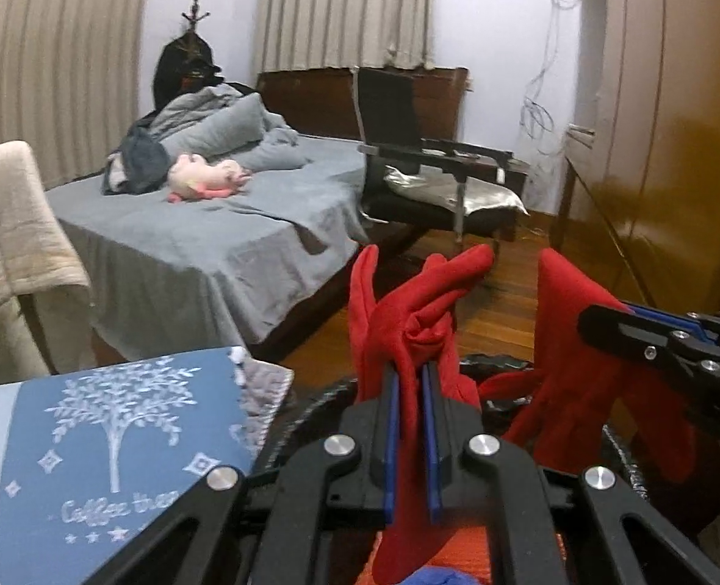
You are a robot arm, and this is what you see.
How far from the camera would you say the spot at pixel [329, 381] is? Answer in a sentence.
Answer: By my estimate, the spot at pixel [329, 381] is 112.9 cm from the camera.
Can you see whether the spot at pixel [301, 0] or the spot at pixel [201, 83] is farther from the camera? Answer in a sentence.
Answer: When the spot at pixel [301, 0] and the spot at pixel [201, 83] are compared by camera distance, the farther is the spot at pixel [301, 0].
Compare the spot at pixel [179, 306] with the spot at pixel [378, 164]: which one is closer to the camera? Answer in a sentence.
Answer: For the spot at pixel [179, 306] versus the spot at pixel [378, 164], closer to the camera is the spot at pixel [179, 306].
